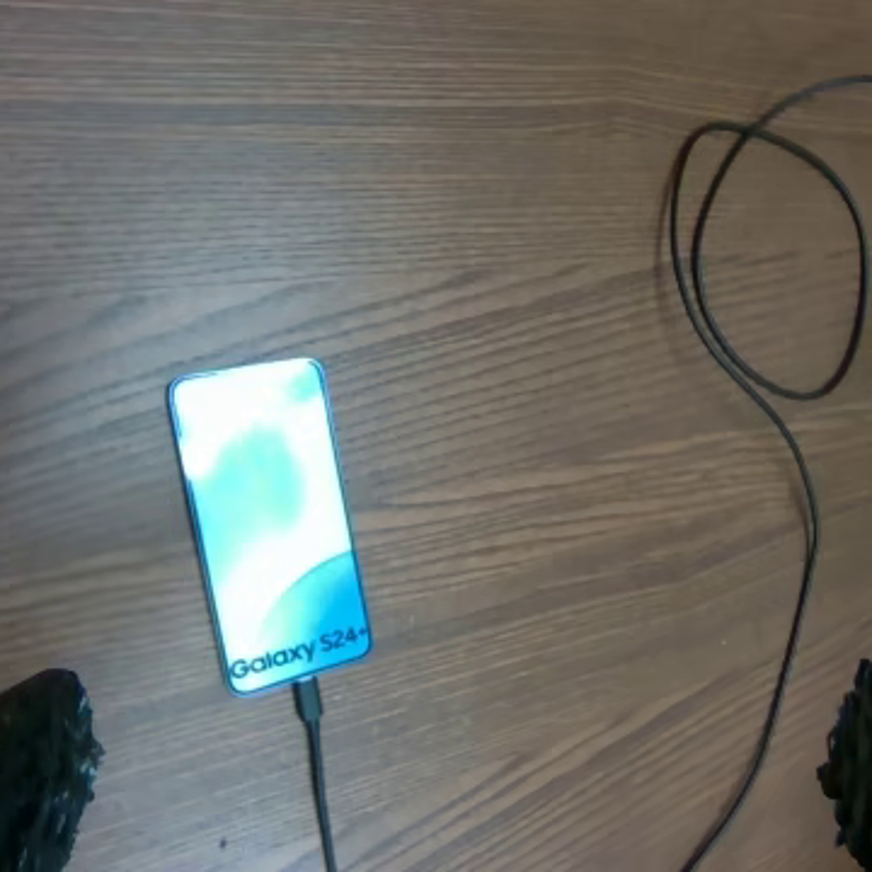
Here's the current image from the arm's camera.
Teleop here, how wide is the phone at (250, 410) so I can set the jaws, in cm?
7.3 cm
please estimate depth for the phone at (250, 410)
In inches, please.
15.3 in
